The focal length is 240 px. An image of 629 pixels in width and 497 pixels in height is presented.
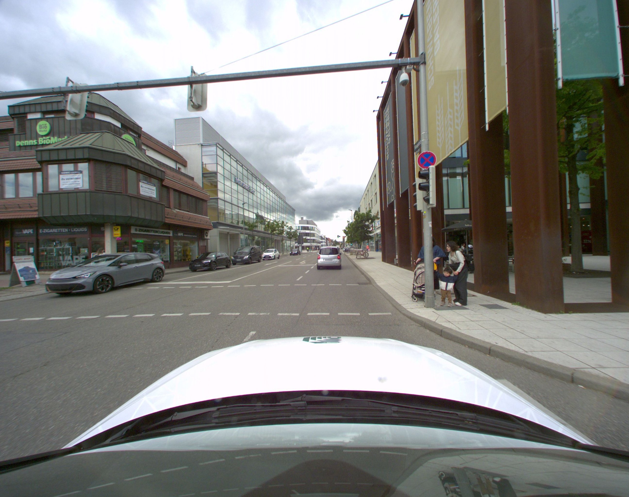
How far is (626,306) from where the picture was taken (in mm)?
4807

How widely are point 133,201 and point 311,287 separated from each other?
45.9 ft

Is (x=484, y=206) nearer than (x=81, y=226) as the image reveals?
Yes

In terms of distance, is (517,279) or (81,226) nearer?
(517,279)

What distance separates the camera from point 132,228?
1626 cm

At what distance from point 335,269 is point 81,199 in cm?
1539

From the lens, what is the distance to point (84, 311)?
626cm

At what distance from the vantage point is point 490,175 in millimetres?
6684

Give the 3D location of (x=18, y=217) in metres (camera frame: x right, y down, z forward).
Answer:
(-17.98, -1.76, 14.08)

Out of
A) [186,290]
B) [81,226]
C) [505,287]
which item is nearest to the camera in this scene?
[505,287]

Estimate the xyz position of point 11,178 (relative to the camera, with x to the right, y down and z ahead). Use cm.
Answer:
(-2054, -451, 1571)

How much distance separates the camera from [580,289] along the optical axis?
256 inches

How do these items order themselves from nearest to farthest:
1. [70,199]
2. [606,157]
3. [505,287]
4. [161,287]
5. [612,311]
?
[612,311] < [606,157] < [505,287] < [161,287] < [70,199]

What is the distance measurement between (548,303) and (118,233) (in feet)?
66.7

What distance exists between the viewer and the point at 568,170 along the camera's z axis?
10.6 metres

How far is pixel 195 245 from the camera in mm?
24040

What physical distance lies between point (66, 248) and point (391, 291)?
2516 centimetres

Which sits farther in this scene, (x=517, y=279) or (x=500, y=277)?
(x=500, y=277)

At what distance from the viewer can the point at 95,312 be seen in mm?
6069

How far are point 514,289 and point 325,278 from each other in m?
6.87

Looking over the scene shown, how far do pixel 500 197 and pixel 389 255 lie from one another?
12169 mm

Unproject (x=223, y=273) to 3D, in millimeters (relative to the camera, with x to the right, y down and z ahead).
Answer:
(-6020, 1628, 14910)

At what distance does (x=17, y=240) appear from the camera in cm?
1533
